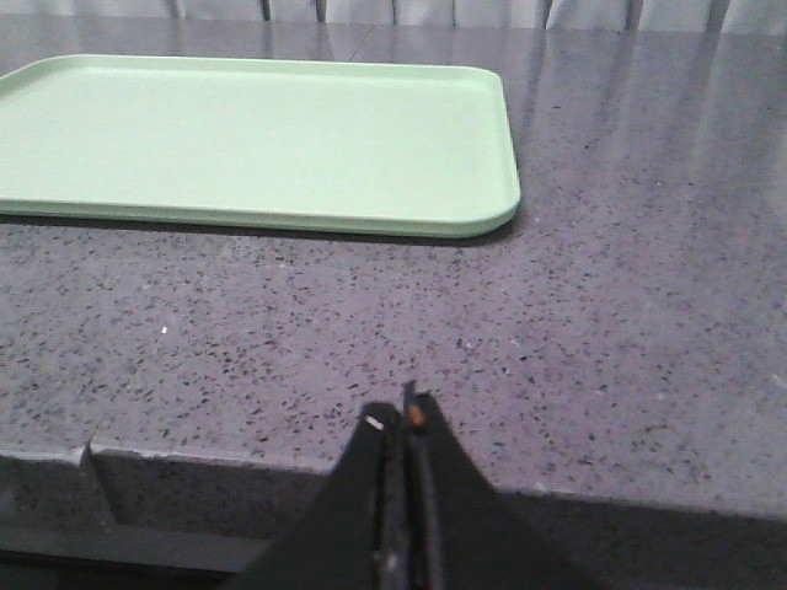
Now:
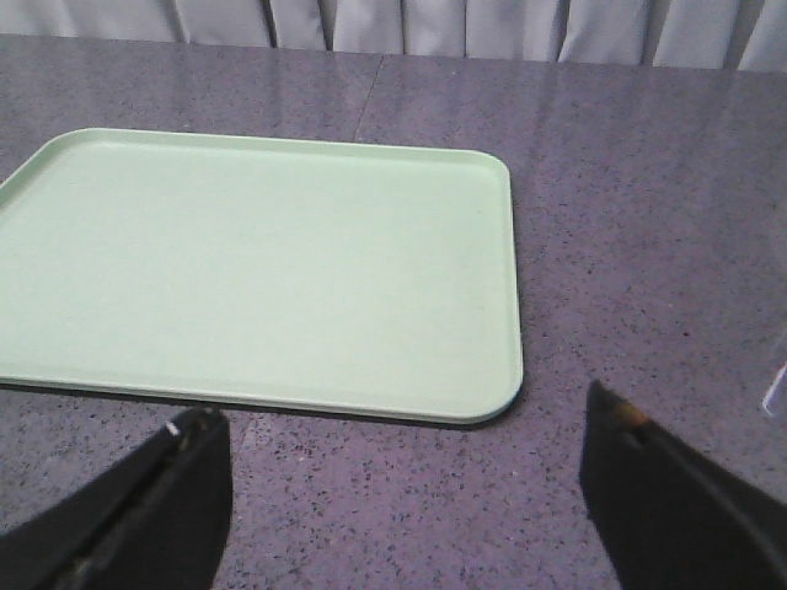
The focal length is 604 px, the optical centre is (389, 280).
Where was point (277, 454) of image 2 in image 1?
[256, 262]
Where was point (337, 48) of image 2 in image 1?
[329, 20]
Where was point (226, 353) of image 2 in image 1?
[205, 194]
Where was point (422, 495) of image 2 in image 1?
[414, 290]
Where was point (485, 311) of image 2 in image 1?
[479, 169]
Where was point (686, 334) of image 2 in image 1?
[691, 184]
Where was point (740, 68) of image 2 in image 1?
[724, 31]
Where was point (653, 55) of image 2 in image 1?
[637, 24]
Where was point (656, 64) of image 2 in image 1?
[641, 29]
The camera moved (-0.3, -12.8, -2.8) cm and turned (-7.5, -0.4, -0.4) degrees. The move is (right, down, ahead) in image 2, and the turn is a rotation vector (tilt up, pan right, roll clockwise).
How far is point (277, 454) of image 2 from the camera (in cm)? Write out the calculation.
In image 1: (256, 262)
Lens distortion: small
With the camera's turn undone = (256, 262) rotated by (7.5, 0.4, 0.4) degrees = (259, 181)
Shift in y = 181 - 454 = -273 px
Pixels from centre = 181 - 280 = -99 px
Depth = (focal length · move down - pixels from centre · move ahead) / shift = (604 · (-12.8) - (-99) · (-2.8)) / (-273) = (-7731.2 - 277.2) / (-273) = -8008.4 / (-273) = 29.3 cm
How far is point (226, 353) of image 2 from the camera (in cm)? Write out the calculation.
In image 1: (205, 194)
Lens distortion: small
With the camera's turn undone = (205, 194) rotated by (7.5, 0.4, 0.4) degrees = (205, 110)
Shift in y = 110 - 353 = -243 px
Pixels from centre = 110 - 280 = -170 px
Depth = (focal length · move down - pixels from centre · move ahead) / shift = (604 · (-12.8) - (-170) · (-2.8)) / (-243) = (-7731.2 - 476) / (-243) = -8207.2 / (-243) = 33.8 cm
